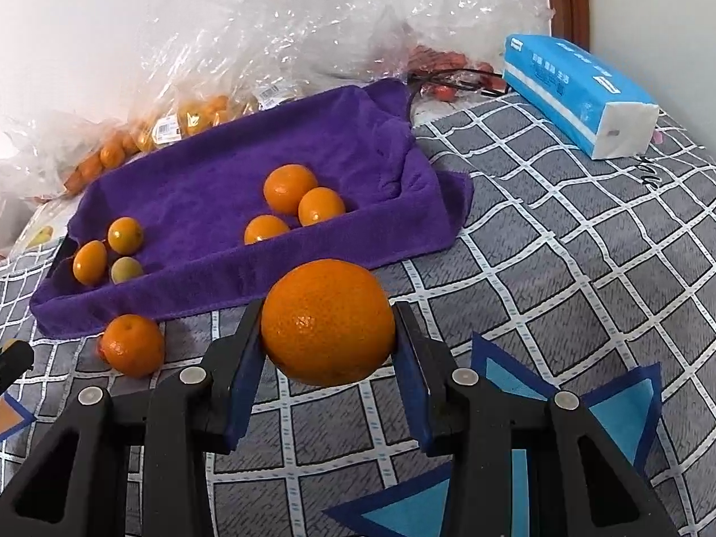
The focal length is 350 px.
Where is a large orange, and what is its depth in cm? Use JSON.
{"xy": [327, 324], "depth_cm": 9.4}
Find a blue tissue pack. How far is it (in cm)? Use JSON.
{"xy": [589, 99], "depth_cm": 20.4}
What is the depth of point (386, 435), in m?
0.134
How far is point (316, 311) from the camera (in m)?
0.096
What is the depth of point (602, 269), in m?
0.155
